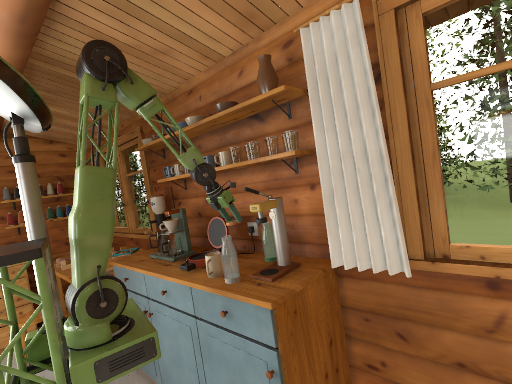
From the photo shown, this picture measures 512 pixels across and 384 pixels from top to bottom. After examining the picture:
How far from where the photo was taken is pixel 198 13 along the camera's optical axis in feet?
4.479

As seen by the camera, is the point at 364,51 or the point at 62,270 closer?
the point at 364,51

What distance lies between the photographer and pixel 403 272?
1172 millimetres

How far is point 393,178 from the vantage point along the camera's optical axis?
1.162 metres

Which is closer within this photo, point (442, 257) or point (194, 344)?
point (442, 257)

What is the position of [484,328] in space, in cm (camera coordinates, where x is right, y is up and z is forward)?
(83.2, -49.7, 101.0)

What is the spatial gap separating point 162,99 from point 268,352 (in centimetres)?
199.8

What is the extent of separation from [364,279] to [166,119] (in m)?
1.867

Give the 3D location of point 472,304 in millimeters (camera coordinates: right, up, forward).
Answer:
(802, -417, 1028)

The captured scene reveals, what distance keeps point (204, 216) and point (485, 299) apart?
1658 mm

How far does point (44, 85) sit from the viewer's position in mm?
2093

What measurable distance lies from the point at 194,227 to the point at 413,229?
5.108 feet

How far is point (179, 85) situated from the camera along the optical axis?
2.069 meters

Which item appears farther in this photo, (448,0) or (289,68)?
(289,68)

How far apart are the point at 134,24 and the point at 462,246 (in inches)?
71.35

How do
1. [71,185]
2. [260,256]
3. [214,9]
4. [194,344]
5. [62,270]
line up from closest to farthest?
[214,9] → [194,344] → [260,256] → [62,270] → [71,185]

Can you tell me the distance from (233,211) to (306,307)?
0.519 metres

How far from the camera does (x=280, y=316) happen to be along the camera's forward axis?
105.1 centimetres

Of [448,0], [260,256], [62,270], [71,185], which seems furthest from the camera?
[71,185]

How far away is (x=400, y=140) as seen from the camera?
3.606 feet

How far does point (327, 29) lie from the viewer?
1169 mm

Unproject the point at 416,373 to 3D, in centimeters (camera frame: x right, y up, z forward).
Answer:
(68.9, -77.9, 119.0)

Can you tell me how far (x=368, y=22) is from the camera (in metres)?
1.148
